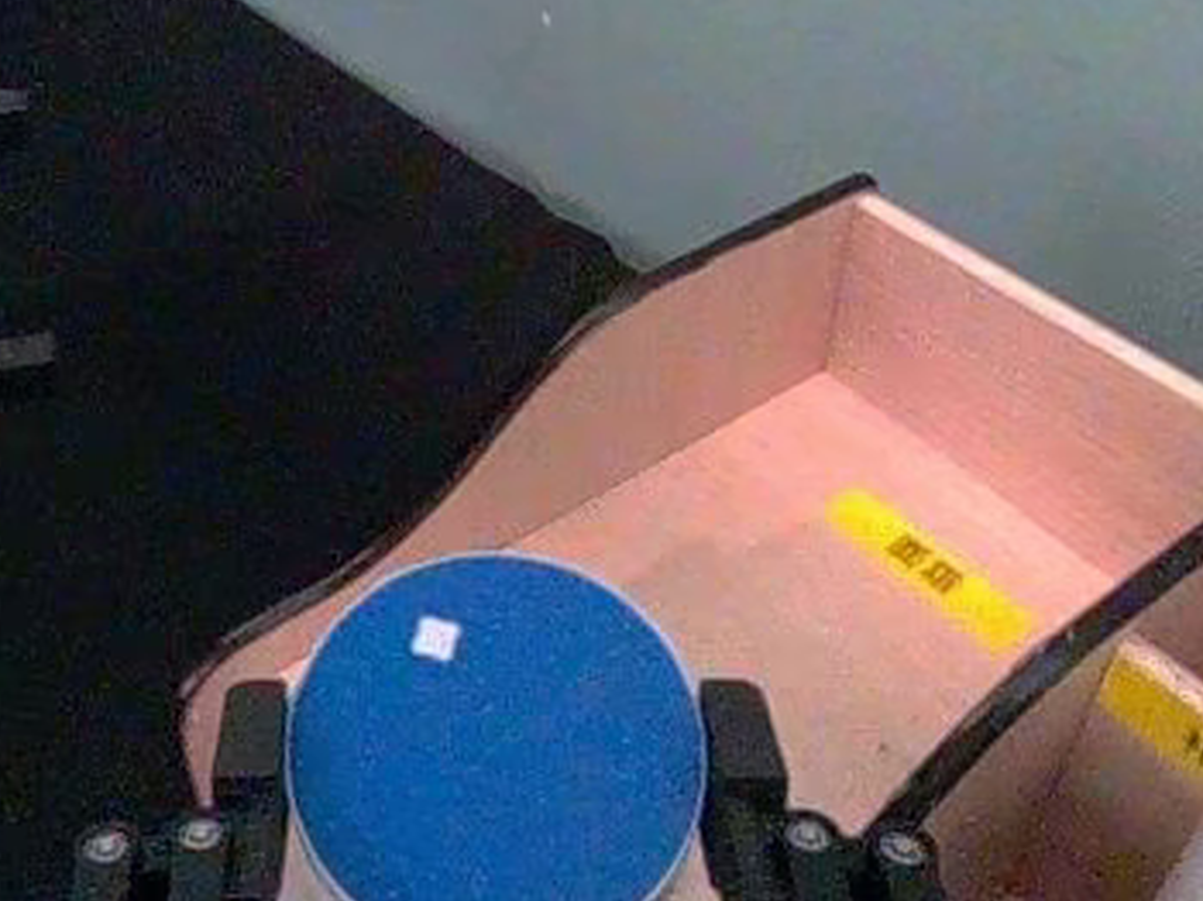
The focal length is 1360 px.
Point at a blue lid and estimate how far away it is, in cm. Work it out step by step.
Position in the image: (551, 827)
Edge pixels: (290, 758), (702, 758)
Span in the image = 702 − 290 = 412 px
True span ≈ 4.6 cm
Distance from the camera = focal length × true span / span in the image = 1360 × 4.6 / 412 = 15.2 cm
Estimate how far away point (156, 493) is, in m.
0.441
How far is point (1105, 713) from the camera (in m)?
0.235
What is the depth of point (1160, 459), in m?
0.270
